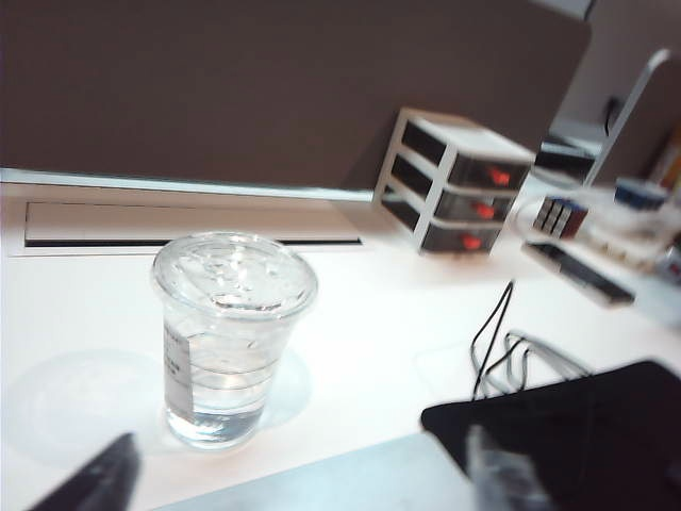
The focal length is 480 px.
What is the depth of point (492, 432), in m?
0.390
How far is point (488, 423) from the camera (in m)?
0.399
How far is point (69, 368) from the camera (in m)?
0.344
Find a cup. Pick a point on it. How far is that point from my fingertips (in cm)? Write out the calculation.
Where the fingertips would meet: at (302, 450), depth ≈ 9.5 cm
Cup: at (234, 335), depth ≈ 25.8 cm
Forward = object depth − fingertip depth = 25.8 − 9.5 = 16.3 cm
Right of the fingertips ≈ -5.2 cm
Down from the fingertips ≈ 0.4 cm
Straight-line distance = √(forward² + right² + down²) = √(16.3² + (-5.2)² + 0.4²) = 17.1 cm
